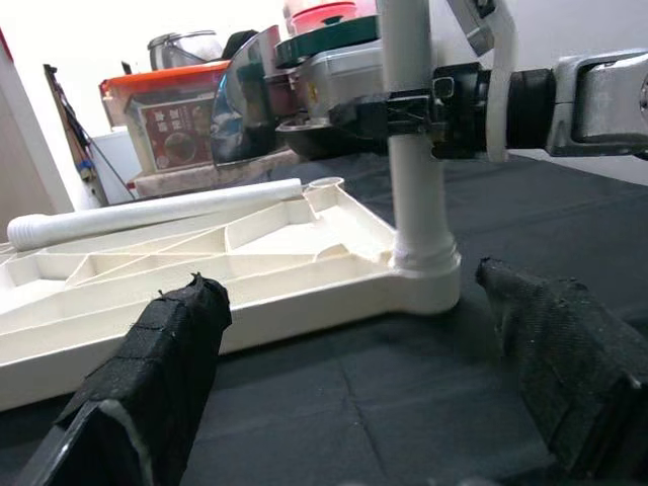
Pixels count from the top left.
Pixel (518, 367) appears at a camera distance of 0.086 m.
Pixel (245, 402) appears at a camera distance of 0.224 m.
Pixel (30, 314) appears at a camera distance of 0.310 m.
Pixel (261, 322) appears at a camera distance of 0.259 m.
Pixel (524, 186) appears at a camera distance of 0.524 m.
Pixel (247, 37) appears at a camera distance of 1.170 m.
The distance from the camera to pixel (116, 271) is 0.323 m.
